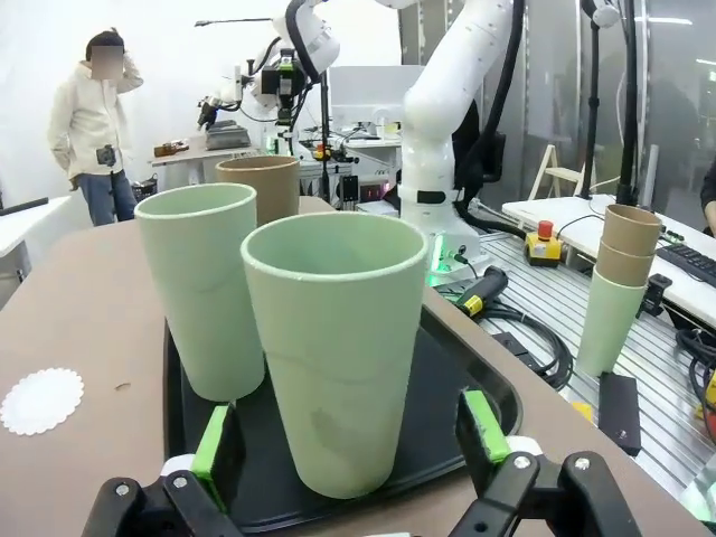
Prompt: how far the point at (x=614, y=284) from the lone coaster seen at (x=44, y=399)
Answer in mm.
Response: 660 mm

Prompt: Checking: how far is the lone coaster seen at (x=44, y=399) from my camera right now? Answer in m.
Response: 0.282 m

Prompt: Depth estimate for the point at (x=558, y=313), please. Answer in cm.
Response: 69.1 cm

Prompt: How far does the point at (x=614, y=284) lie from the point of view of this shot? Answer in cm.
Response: 45.9 cm

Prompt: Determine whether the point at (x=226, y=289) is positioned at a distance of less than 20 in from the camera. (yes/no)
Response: Yes

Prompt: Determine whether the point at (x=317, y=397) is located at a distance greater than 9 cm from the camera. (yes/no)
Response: Yes

